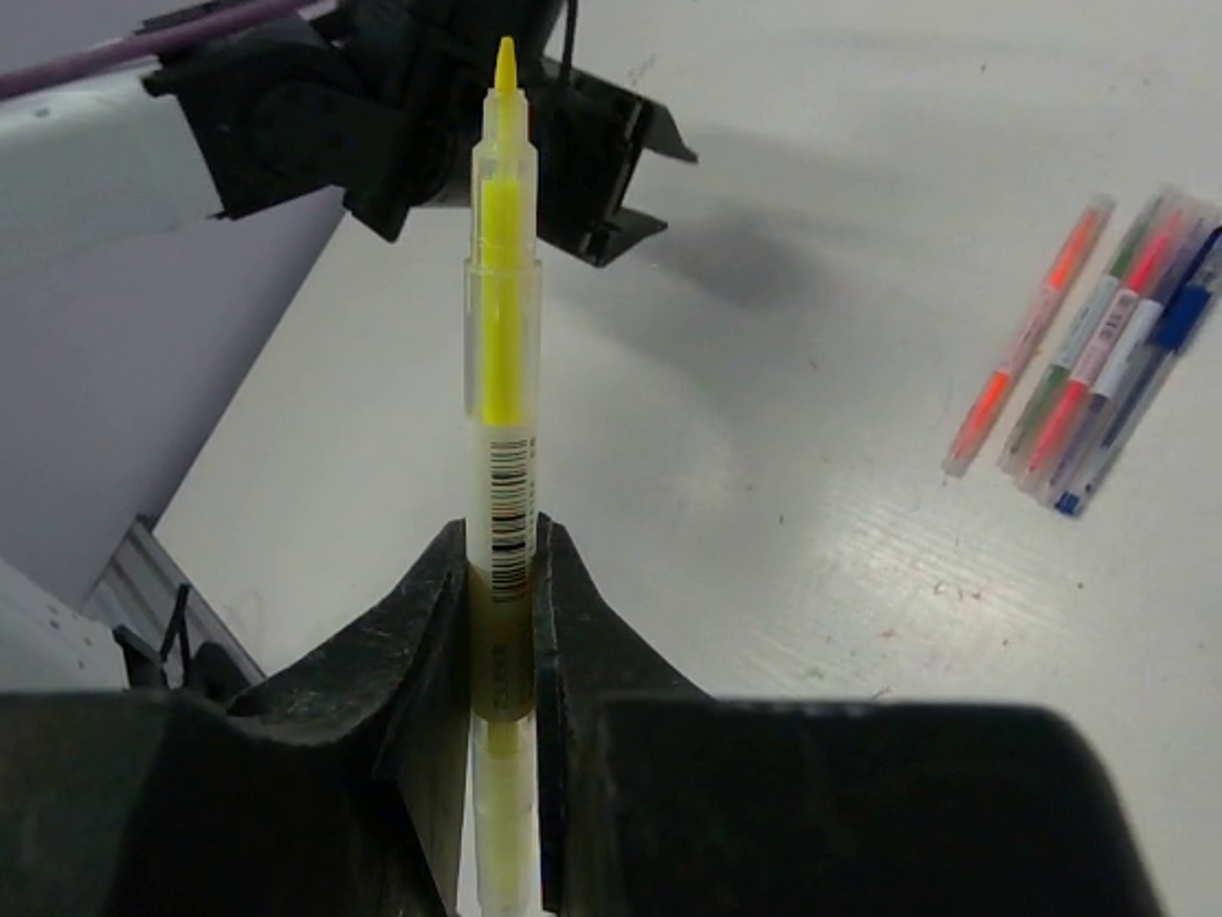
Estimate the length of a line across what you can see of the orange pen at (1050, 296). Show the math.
Actual span ~ 15.4 cm
Opposite edges: (951, 473), (1106, 197)
Apparent span = sqrt((1106 - 951)**2 + (473 - 197)**2) = 317 px
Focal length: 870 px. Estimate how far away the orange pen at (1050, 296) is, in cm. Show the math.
Distance = focal length * actual span / apparent span = 870 * 15.4 / 317 = 42.3 cm
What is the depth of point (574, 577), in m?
0.112
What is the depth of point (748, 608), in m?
0.441
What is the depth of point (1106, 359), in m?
0.383
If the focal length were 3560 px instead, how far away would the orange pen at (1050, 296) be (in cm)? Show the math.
Distance = focal length * actual span / apparent span = 3560 * 15.4 / 317 = 172.9 cm
